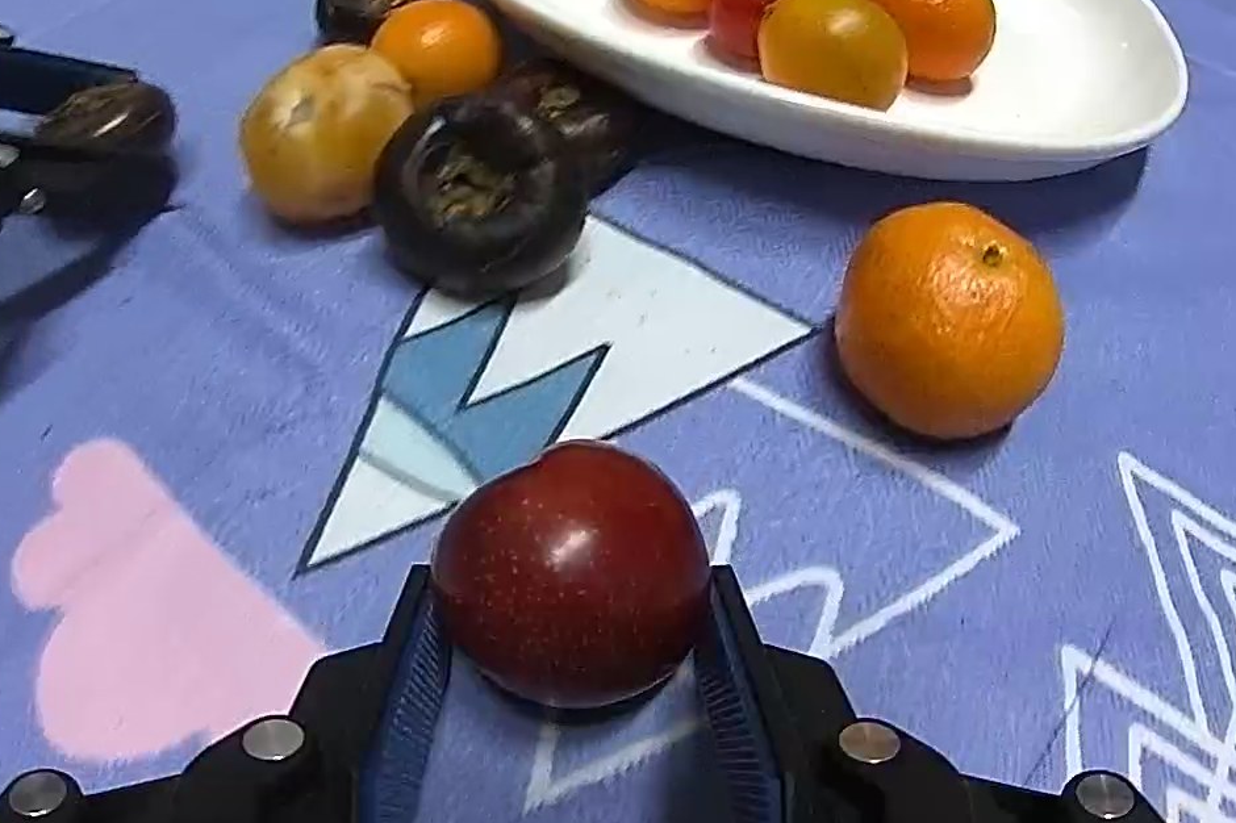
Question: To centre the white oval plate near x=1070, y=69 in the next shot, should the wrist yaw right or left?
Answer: Right

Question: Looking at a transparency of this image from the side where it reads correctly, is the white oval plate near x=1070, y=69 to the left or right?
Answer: Right

